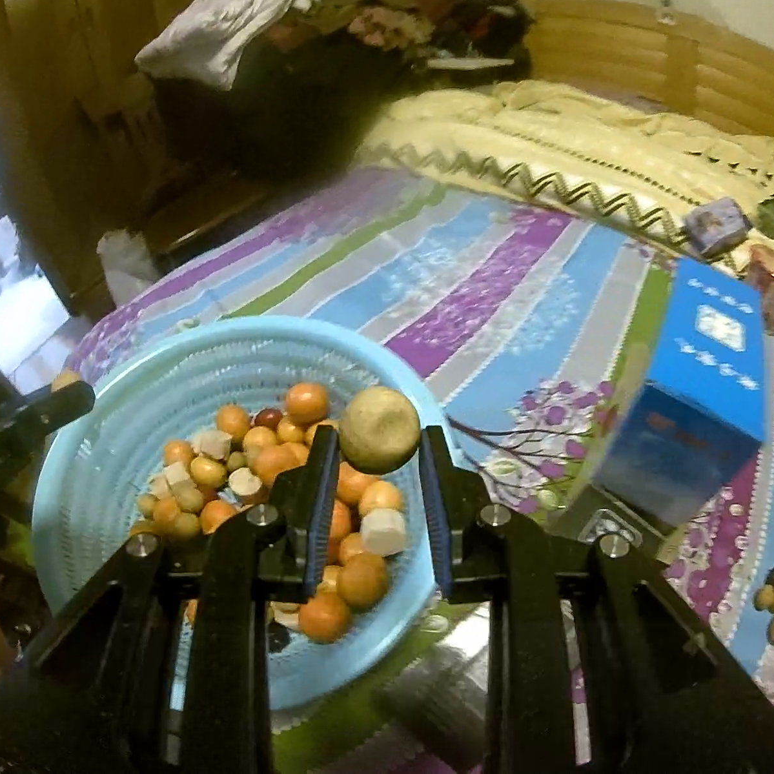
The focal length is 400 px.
Prompt: would the tan round fruit @ 381,431 be more than 0.01 m across
a: Yes
b: No
Response: a

Prompt: For the blue carton @ 689,419 and the tan round fruit @ 381,431, whose distance to the camera is larger?
a: the blue carton
b: the tan round fruit
Response: a

